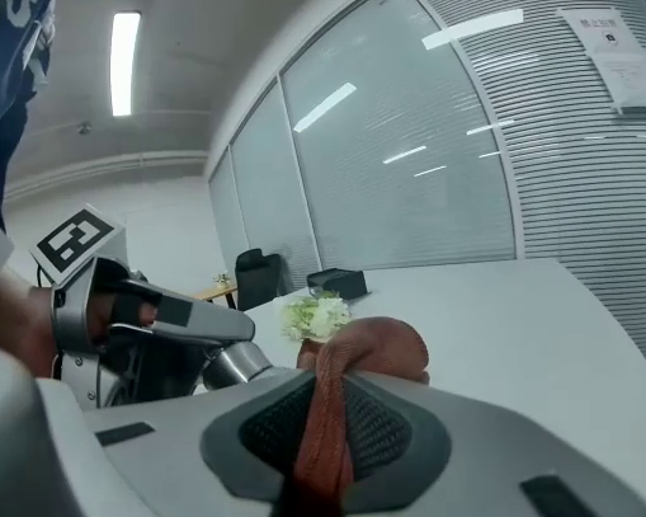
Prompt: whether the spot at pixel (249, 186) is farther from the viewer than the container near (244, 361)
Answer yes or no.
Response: Yes.

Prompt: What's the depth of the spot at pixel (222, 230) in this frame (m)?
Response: Approximately 2.677 metres.

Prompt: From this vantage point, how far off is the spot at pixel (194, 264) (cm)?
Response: Approximately 262.8 centimetres.

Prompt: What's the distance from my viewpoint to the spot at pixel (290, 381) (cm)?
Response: Approximately 8.5 centimetres.

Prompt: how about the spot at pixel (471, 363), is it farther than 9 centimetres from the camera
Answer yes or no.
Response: Yes.

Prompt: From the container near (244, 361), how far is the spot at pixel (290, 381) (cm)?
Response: Approximately 6.1 centimetres.

